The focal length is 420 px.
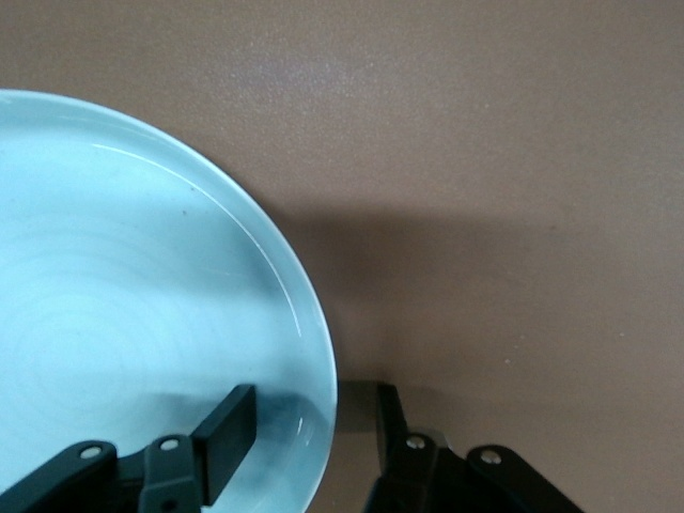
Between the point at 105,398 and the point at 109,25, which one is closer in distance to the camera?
the point at 109,25

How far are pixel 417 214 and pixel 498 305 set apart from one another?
0.144ft

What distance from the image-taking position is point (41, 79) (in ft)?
0.423

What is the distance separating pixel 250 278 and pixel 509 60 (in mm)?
110

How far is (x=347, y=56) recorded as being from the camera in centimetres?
12.9

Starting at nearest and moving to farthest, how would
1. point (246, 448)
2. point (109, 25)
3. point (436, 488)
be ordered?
point (436, 488) < point (109, 25) < point (246, 448)

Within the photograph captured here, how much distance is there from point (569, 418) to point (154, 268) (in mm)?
161

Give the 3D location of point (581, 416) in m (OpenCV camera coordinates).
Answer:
(0.090, 0.060, 0.155)

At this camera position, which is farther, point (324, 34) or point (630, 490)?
point (630, 490)

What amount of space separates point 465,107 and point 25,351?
172 millimetres

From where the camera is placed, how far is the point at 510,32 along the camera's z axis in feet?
0.423

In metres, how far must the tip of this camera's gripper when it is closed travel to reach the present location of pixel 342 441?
0.016

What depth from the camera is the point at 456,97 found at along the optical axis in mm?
133

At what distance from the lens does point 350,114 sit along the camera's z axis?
13.3cm

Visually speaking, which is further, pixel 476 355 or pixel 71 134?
pixel 476 355

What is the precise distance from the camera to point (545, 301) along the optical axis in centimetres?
14.6

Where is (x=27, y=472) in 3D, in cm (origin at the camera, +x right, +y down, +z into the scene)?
(-11.8, 8.0, 15.3)

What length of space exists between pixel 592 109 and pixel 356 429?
0.452ft

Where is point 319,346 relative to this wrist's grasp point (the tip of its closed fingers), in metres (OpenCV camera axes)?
(0.002, -0.029, -0.022)

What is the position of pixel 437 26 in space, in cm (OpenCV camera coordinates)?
(2.9, -7.3, 12.8)

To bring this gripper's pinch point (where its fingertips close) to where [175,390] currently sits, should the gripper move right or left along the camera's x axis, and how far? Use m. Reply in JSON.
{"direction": "left", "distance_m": 0.050}

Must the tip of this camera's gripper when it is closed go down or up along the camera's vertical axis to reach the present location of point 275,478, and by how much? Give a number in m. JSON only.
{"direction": "down", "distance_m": 0.023}

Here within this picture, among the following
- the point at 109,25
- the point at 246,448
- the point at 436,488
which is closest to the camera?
the point at 436,488

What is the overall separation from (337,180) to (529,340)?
9.0 cm

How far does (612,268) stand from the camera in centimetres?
14.4

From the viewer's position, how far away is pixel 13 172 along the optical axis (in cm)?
13.2

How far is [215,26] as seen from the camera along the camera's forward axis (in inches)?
5.00
